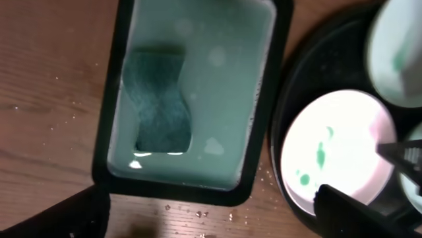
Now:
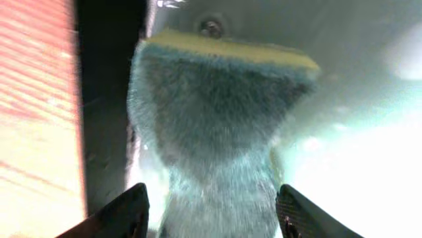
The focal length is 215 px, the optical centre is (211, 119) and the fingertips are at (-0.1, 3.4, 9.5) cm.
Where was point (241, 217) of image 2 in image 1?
[173, 123]
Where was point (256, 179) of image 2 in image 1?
[177, 105]
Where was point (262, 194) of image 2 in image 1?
[180, 112]
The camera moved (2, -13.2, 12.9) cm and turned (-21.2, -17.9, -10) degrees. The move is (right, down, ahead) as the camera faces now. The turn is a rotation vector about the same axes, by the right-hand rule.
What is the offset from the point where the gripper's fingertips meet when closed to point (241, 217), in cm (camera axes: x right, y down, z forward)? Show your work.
Same point in image 1: (173, 123)
Lens distortion: small
Corrected for the turn = (173, 123) rotated by (21.2, 17.9, 10) degrees = (248, 39)
Parallax in y = 39 - 217 = -178 px
Pixels from centre = 39 - 119 = -80 px
Depth = (focal length * move down - pixels from centre * move ahead) / parallax = (215 * (-13.2) - (-80) * 12.9) / (-178) = (-2838 - (-1032)) / (-178) = -1806 / (-178) = 10.1 cm
Right of the camera = (x - centre x) * depth / focal length = (241 - 211) * 10.1 / 215 = 1.4 cm
Down from the camera = (y - centre y) * depth / focal length = (217 - 119) * 10.1 / 215 = 4.6 cm
From the fingertips = (right, down, depth) - fingertips = (1.4, 4.6, 10.1) - (-0.1, 3.4, 9.5) = (1.5, 1.2, 0.6) cm
Between the fingers? maybe
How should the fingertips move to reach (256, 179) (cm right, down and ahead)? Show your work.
Same point in image 1: (177, 105)
Lens distortion: small
Corrected for the turn = (177, 105) rotated by (21.2, 17.9, 10) degrees = (256, 18)
Parallax in y = 18 - 179 = -161 px
Pixels from centre = 18 - 119 = -101 px
Depth = (focal length * move down - pixels from centre * move ahead) / parallax = (215 * (-13.2) - (-101) * 12.9) / (-161) = (-2838 - (-1302.9)) / (-161) = -1535.1 / (-161) = 9.5 cm
Right of the camera = (x - centre x) * depth / focal length = (256 - 211) * 9.5 / 215 = 2.0 cm
Down from the camera = (y - centre y) * depth / focal length = (179 - 119) * 9.5 / 215 = 2.7 cm
From the fingertips = (right, down, depth) - fingertips = (2.0, 2.7, 9.5) - (-0.1, 3.4, 9.5) = (2.1, -0.7, 0.0) cm
Between the fingers? maybe
